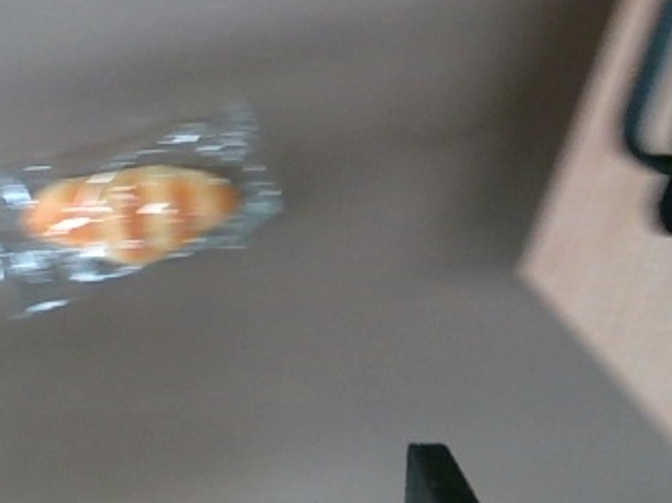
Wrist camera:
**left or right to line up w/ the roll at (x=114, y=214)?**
left

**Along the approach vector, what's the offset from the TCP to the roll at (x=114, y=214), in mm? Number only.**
340

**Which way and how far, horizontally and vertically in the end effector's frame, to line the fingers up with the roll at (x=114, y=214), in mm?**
57 left, 39 down

